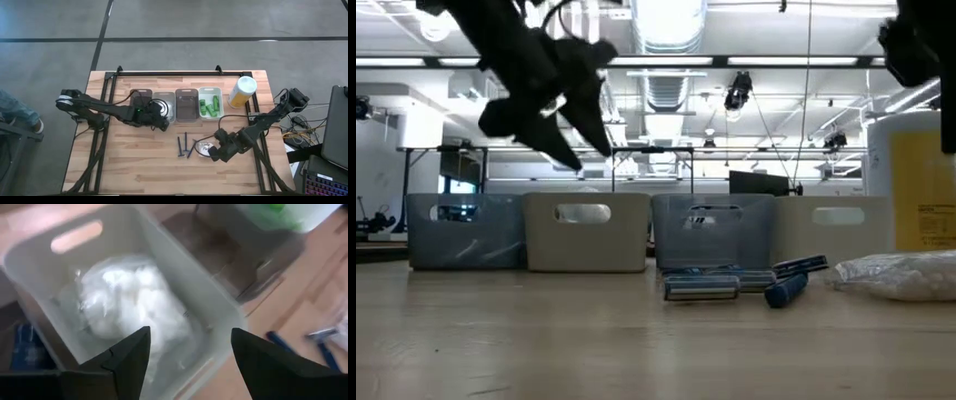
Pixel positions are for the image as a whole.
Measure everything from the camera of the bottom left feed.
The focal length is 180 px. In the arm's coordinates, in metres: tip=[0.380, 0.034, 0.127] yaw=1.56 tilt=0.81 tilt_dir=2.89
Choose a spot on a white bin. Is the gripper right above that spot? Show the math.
White bin: at (218, 322)
Spot straight below the gripper: (161, 358)
Gap right in the image ≈ 0.055 m
Gap up in the image ≈ 0.036 m
Image right, in the arm's axes = (cos(yaw), sin(yaw)) = (cos(1.56), sin(1.56)) = (0.011, 1.000)
Image up, in the arm's axes = (-sin(yaw), cos(yaw)) = (-1.000, 0.011)
Move = gap right × image right + gap up × image up = 0.055 × (0.011, 1.000) + 0.036 × (-1.000, 0.011) = (-0.035, 0.055) m
New position = tip + move = (0.380, 0.034) + (-0.035, 0.055) = (0.345, 0.089) m
Distance to move = √((-0.035)² + 0.055²) = 0.065 m
Lined up (within 0.02 m)? 0.065 ≥ 0.02, so no
